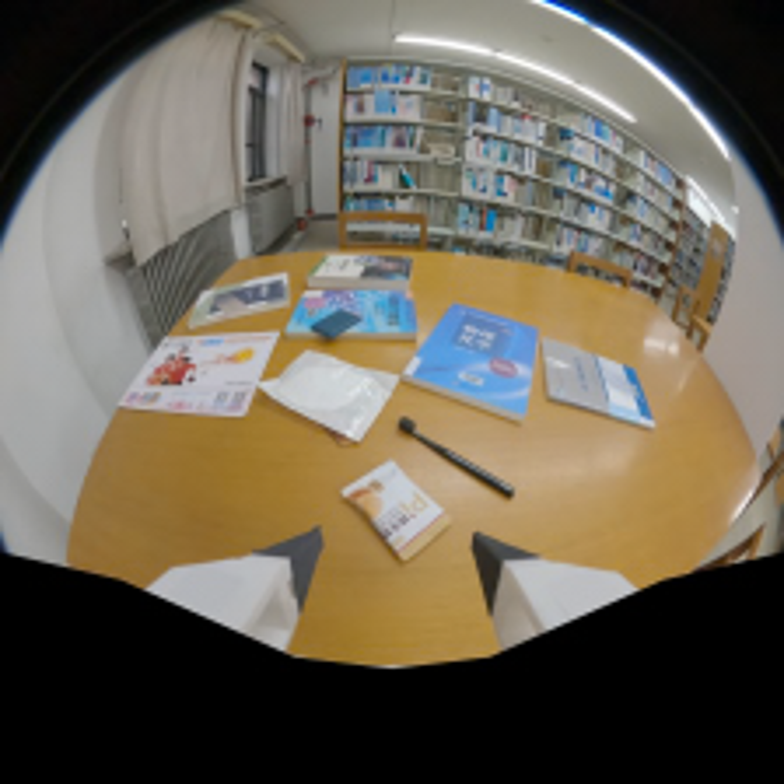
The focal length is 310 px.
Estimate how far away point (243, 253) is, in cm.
264.4
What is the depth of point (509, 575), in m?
0.086
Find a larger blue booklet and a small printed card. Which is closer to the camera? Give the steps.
Larger blue booklet: at (474, 358), depth ≈ 52.5 cm
Small printed card: at (407, 519), depth ≈ 31.9 cm
Comparison: 31.9 < 52.5
Answer: small printed card
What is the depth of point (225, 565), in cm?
8.1
